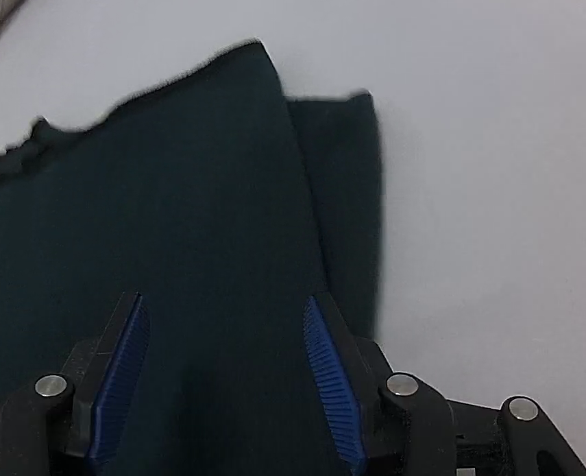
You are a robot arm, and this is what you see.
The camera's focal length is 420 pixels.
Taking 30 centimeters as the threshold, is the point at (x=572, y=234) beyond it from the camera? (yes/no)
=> no
